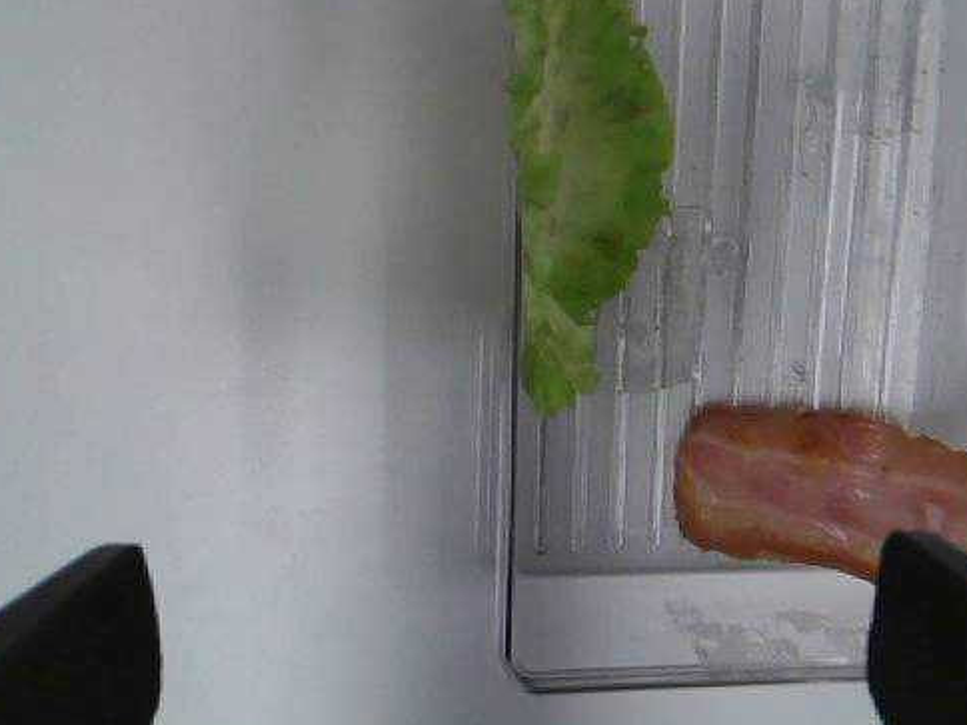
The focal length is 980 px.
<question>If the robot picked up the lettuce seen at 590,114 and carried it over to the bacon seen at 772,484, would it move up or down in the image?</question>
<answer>down</answer>
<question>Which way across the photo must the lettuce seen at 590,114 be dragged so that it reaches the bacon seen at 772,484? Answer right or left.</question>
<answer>right</answer>
